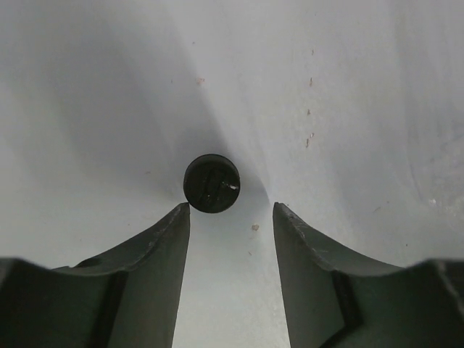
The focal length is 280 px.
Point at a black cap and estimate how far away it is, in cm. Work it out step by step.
Pixel: (212, 180)
Endpoints: (211, 154), (211, 212)
Apparent span = 212 - 154 = 58 px
Physical span ≈ 3.1 cm
Depth = focal length * physical span / apparent span = 280 * 3.1 / 58 = 15.0 cm
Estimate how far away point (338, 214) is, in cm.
16.7
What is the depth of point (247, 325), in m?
0.18
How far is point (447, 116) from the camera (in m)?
0.16
